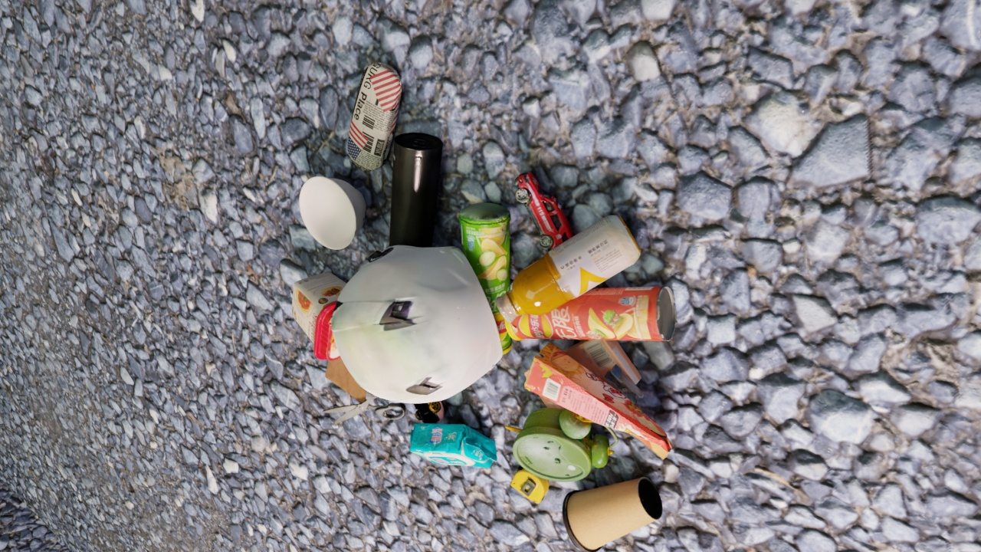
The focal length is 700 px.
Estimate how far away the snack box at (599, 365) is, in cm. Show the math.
Edge pixels: (565, 349), (642, 392)
Physical size across the view ≈ 12.4 cm
Size in pixels = √((642 - 565)² + (392 - 349)²) = 88 px
Depth = focal length · physical size / size in pixels = 700 · 12.4 / 88 = 98.6 cm
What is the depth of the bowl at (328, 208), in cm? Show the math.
Edge pixels: (332, 178), (332, 250)
Physical size across the view ≈ 11.3 cm
Size in pixels = 250 - 178 = 72 px
Depth = focal length · physical size / size in pixels = 700 · 11.3 / 72 = 109.9 cm
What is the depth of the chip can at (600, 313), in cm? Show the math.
Edge pixels: (504, 324), (675, 324)
Physical size across the view ≈ 22.4 cm
Size in pixels = 675 - 504 = 171 px
Depth = focal length · physical size / size in pixels = 700 · 22.4 / 171 = 91.7 cm
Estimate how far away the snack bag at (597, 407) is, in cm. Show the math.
Edge pixels: (532, 361), (670, 450)
Physical size across the view ≈ 21.6 cm
Size in pixels = √((670 - 532)² + (450 - 361)²) = 164 px
Depth = focal length · physical size / size in pixels = 700 · 21.6 / 164 = 92.2 cm
